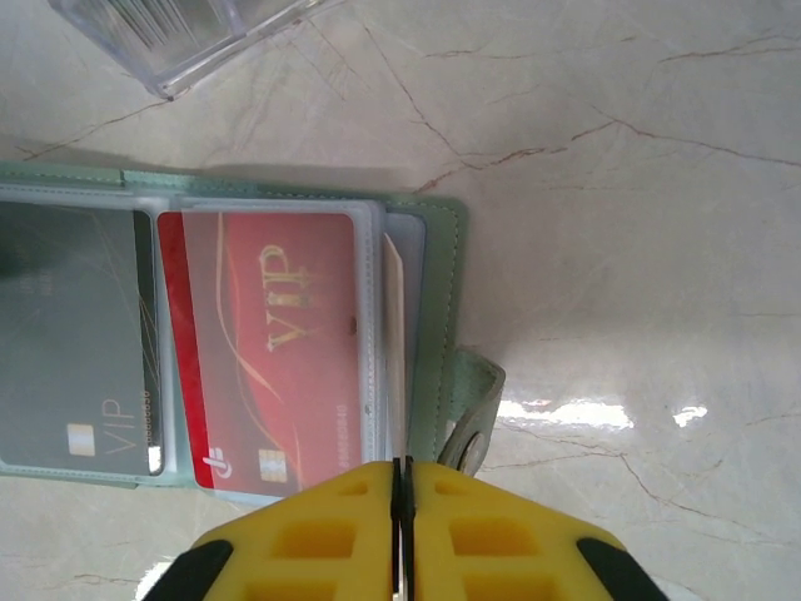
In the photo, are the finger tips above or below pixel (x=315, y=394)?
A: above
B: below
B
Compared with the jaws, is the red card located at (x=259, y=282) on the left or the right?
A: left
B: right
A
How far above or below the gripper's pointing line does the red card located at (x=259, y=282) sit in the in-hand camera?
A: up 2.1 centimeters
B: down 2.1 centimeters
A
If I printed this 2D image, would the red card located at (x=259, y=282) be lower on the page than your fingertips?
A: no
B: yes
A
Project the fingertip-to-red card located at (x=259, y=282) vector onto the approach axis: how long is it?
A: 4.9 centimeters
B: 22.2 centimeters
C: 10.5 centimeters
A
